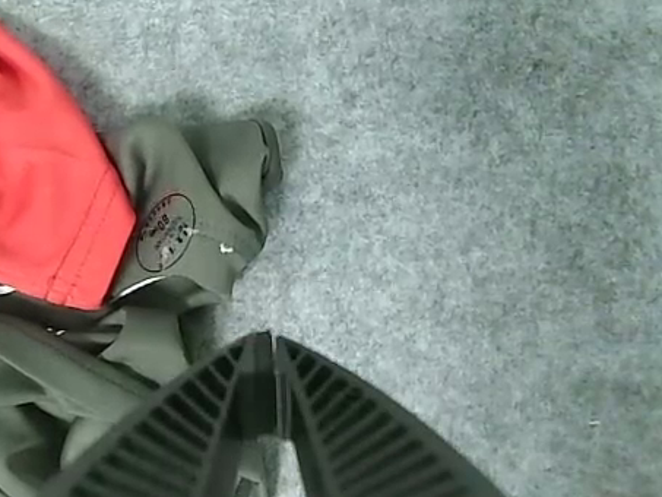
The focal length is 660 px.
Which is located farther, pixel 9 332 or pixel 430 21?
pixel 430 21

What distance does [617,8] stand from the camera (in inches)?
9.79

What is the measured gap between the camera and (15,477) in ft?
0.731

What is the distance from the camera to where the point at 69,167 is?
23.0 centimetres

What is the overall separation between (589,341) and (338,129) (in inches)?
4.98

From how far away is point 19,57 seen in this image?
23.6 cm

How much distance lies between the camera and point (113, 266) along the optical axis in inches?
8.91

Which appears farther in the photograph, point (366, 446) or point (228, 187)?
point (228, 187)

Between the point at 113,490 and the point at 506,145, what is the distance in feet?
0.669

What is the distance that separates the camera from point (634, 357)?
25.8 cm

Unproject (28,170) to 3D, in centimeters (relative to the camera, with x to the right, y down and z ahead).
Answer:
(-10.7, -2.8, 23.0)

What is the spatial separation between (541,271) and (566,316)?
0.065 ft

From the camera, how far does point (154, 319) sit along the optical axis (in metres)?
0.231

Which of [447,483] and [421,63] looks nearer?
[447,483]

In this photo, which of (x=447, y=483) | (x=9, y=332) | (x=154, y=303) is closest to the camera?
(x=447, y=483)

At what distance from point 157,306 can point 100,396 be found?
0.120 ft

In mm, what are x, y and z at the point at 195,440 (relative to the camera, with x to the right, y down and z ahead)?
(-20, 29, 99)

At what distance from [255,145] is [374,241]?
0.062 m

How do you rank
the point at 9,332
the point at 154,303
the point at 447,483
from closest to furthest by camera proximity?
the point at 447,483 < the point at 9,332 < the point at 154,303

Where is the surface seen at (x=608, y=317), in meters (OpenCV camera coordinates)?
(0.106, 0.027, 0.257)

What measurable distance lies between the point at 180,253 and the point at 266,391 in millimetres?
119

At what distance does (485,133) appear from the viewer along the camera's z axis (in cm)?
25.3

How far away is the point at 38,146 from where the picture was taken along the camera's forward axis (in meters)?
0.230
